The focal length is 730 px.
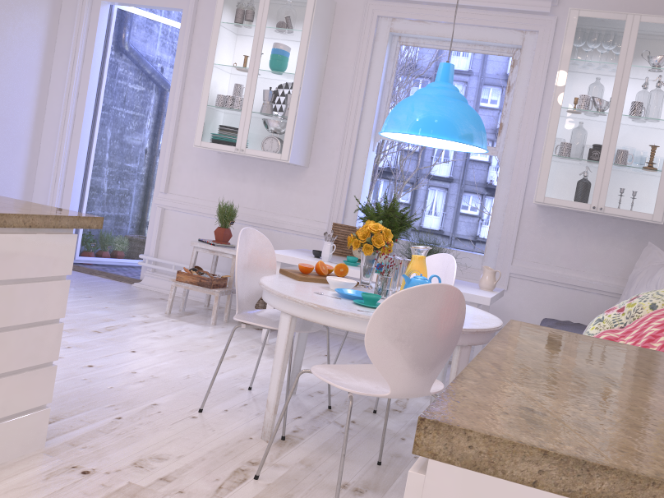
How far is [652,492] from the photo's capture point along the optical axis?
764 mm

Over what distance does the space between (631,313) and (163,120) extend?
5.28 metres

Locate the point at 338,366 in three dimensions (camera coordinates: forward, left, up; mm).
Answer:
(2744, -27, -442)

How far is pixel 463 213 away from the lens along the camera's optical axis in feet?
28.6

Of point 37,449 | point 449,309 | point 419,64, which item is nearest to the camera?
point 449,309

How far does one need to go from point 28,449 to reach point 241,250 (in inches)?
49.6

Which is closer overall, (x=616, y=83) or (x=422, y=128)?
(x=422, y=128)

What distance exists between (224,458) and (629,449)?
7.22 ft

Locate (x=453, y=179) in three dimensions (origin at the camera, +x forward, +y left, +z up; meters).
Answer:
(8.74, -1.47, 0.84)

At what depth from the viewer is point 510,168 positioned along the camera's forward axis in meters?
5.29

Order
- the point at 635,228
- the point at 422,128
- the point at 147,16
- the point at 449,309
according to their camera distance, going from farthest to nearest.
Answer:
the point at 147,16 → the point at 635,228 → the point at 422,128 → the point at 449,309

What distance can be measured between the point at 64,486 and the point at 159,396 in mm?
1058

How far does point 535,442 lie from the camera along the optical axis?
821 millimetres

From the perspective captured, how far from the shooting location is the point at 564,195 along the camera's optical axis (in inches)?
187

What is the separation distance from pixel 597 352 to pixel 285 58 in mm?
4303

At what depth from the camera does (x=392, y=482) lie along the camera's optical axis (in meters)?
2.87

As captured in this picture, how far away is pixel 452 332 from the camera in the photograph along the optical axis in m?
2.53

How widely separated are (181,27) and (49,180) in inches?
71.9

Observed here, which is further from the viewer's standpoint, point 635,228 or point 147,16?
point 147,16

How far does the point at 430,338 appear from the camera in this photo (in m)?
2.44

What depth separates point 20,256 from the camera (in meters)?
2.38

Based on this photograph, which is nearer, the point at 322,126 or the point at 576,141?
the point at 576,141

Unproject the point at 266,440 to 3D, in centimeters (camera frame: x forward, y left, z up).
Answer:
(308, 27, -80)
